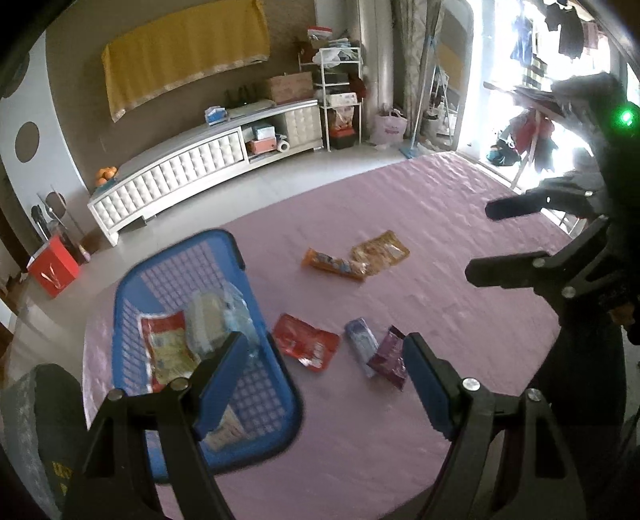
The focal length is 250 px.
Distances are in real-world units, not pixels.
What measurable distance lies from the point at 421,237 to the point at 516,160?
1920 millimetres

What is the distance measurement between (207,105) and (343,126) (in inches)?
39.44

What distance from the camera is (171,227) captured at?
125.0cm

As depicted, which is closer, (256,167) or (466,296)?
(466,296)

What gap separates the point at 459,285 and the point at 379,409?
23.7 cm

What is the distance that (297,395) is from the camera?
6.25 inches

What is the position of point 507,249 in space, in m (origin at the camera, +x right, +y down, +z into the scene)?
(0.377, -0.039, 0.397)

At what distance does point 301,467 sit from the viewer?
211mm

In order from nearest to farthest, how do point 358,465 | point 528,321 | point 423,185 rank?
point 358,465, point 528,321, point 423,185

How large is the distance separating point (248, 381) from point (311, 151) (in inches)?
68.87

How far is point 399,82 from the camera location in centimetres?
149.8

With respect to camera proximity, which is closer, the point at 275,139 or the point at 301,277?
the point at 301,277

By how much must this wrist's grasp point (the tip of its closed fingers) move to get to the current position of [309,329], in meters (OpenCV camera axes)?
(-0.017, 0.048, 0.198)

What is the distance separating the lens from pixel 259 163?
1.512 m

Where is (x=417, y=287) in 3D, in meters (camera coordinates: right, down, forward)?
(0.148, 0.030, 0.366)

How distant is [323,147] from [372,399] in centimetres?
179.1

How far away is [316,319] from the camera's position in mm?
344

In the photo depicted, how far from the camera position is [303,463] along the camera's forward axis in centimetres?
21.4

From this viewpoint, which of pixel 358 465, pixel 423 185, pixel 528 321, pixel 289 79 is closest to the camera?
pixel 358 465

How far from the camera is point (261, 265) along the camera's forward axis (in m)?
0.420

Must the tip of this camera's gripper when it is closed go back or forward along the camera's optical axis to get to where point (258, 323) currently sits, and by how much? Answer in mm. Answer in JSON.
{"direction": "forward", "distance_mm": 72}

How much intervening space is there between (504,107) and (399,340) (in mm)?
2066

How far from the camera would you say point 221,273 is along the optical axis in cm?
32.1

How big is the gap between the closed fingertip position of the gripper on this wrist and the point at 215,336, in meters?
0.180

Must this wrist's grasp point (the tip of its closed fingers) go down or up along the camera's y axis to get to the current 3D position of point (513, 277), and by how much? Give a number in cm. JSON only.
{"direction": "up", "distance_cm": 3.0}

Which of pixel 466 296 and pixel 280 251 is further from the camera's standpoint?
pixel 280 251

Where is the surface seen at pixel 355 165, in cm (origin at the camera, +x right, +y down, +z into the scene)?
(22.1, -68.6, 152.6)
